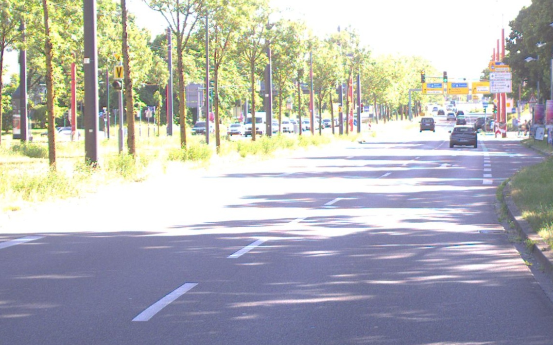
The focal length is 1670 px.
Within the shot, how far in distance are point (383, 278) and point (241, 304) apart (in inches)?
110

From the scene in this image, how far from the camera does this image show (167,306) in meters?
13.9

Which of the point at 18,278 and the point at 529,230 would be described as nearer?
the point at 18,278

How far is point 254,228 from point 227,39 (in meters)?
38.9

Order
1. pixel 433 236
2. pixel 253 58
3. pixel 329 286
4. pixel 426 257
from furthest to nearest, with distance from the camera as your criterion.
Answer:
pixel 253 58 → pixel 433 236 → pixel 426 257 → pixel 329 286

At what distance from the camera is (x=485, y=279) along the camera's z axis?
16.3 m

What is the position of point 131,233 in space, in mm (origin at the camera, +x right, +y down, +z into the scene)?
(-1978, 829, 22858)

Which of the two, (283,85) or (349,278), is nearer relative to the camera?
(349,278)

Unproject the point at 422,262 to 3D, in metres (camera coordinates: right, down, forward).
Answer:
(1.60, 0.99, 18.33)

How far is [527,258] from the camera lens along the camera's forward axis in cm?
1879

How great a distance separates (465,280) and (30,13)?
191 ft

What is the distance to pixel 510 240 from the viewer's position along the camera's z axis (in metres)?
21.3

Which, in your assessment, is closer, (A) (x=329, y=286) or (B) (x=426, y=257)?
(A) (x=329, y=286)

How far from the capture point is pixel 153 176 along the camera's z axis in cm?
3896

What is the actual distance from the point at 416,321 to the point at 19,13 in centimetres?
6146

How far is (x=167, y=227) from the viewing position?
2402cm

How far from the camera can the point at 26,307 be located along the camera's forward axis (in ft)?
45.2

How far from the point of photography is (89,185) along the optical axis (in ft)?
103

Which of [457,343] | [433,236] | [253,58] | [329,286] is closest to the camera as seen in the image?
[457,343]

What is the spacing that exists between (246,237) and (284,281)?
598 centimetres

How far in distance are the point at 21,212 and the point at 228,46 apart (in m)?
37.0

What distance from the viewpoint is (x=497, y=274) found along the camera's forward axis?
1679 cm

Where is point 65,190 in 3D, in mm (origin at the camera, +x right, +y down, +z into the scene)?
(-3654, 310, 29089)
